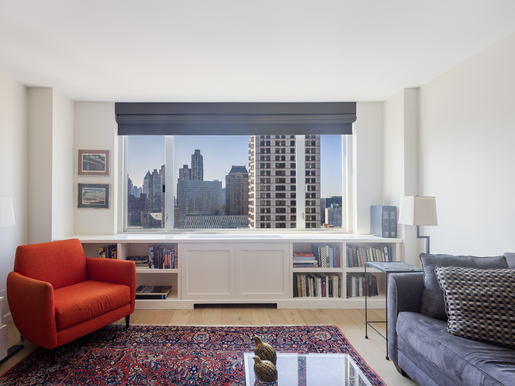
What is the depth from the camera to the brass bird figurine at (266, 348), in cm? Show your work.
Opposite edges: (255, 335), (275, 365)
Physical span parallel to the image plane ≈ 20.0 cm
Apparent span = sqrt((275 - 255)^2 + (365 - 335)^2) = 36 px
Focal length ≈ 280 px
Distance from the camera = focal length * physical span / apparent span = 280 * 20.0 / 36 = 155.6 cm
